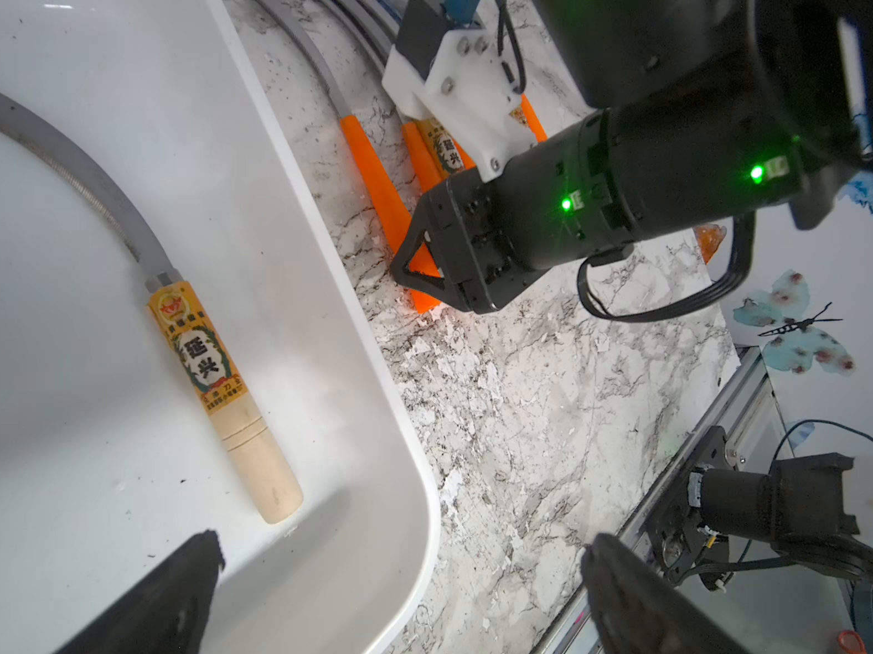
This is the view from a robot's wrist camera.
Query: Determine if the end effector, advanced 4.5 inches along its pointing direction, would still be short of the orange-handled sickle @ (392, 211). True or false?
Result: True.
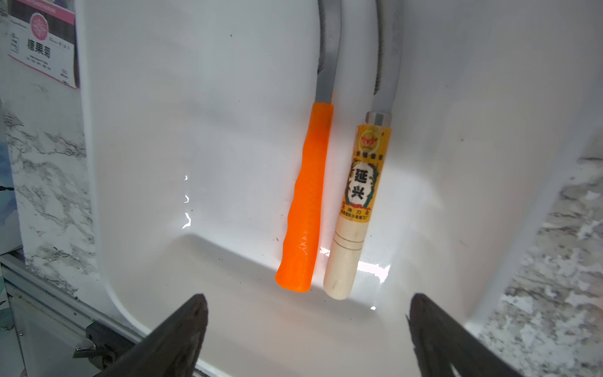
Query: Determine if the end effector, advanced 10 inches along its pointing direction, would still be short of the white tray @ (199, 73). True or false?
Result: False.
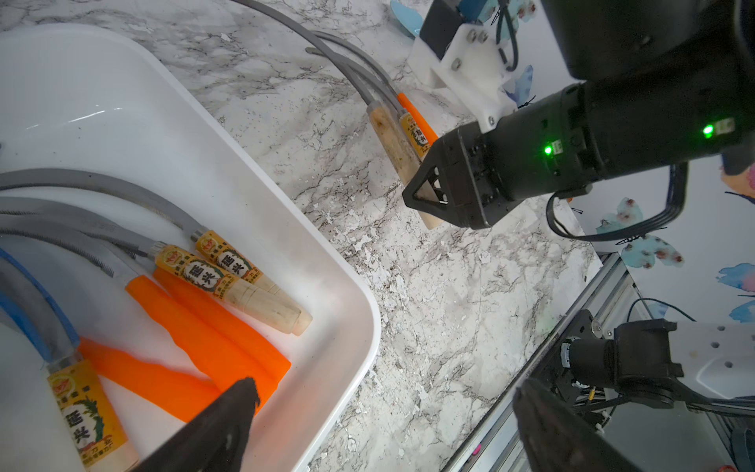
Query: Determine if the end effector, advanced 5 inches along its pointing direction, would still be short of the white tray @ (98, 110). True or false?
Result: True.
